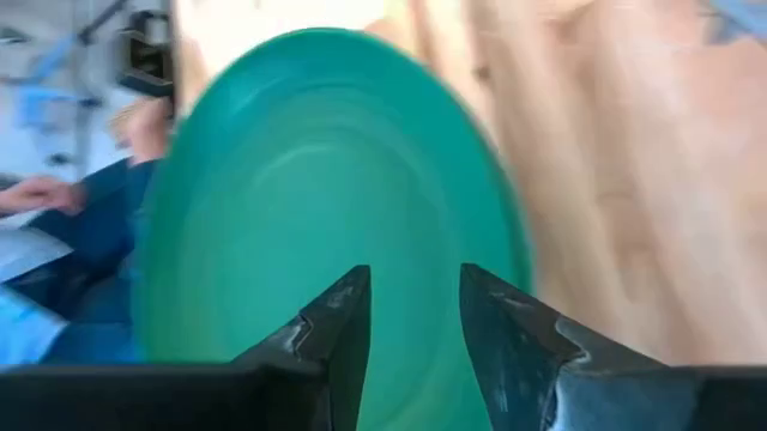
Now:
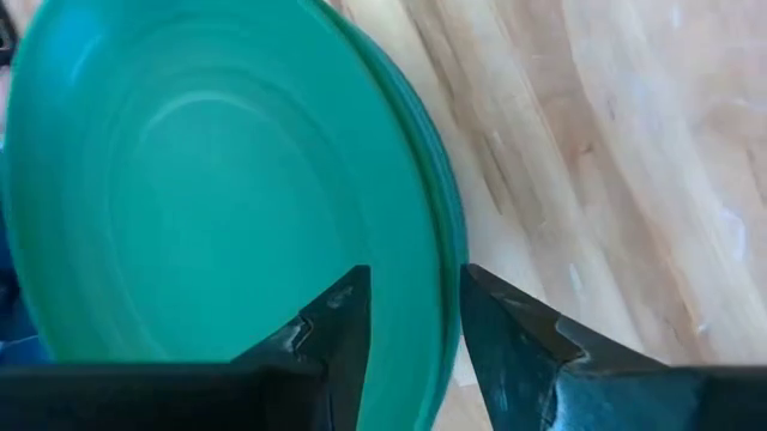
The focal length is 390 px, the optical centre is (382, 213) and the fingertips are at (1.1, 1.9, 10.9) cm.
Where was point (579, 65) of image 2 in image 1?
[637, 172]
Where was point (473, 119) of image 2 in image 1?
[538, 203]
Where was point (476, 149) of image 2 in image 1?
[538, 230]
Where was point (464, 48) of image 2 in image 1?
[538, 141]
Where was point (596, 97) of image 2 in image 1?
[650, 200]
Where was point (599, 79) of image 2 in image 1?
[656, 185]
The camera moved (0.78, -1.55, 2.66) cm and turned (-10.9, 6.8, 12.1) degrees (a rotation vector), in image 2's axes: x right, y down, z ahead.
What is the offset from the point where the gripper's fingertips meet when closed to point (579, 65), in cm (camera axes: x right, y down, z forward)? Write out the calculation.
In image 1: (637, 172)
Lens distortion: small, but the shift is too small to rely on once the turn is undone
Depth by eye ≈ 15.7 cm
Right of the camera = (x - centre x) × depth / focal length = (579 - 382) × 15.7 / 390 = 7.9 cm
Down from the camera = (y - centre y) × depth / focal length = (65 - 213) × 15.7 / 390 = -6.0 cm
Offset = (right, down, depth) - fingertips = (7.9, -6.0, 15.7) - (1.1, 1.9, 10.9) = (6.8, -7.9, 4.8) cm
Would closing now pinch that exact spot? no
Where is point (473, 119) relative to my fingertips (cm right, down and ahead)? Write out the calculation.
In image 1: (538, 203)
Lens distortion: small
Corrected for the turn = (538, 203) rotated by (10.9, -6.8, -12.1) degrees = (477, 102)
Disparity in y = 102 - 119 = -17 px
Pixels from centre = 102 - 213 = -111 px
Depth = (focal length × move down - pixels from centre × move ahead) / disparity = (390 × (-1.55) - (-111) × 2.66) / (-17) = (-604.5 - (-295.26)) / (-17) = -309.24 / (-17) = 18.2 cm
Right of the camera = (x - centre x) × depth / focal length = (473 - 382) × 18.2 / 390 = 4.2 cm
Down from the camera = (y - centre y) × depth / focal length = (119 - 213) × 18.2 / 390 = -4.4 cm
Offset = (right, down, depth) - fingertips = (4.2, -4.4, 18.2) - (1.1, 1.9, 10.9) = (3.1, -6.3, 7.3) cm
Would closing now pinch that exact spot? no
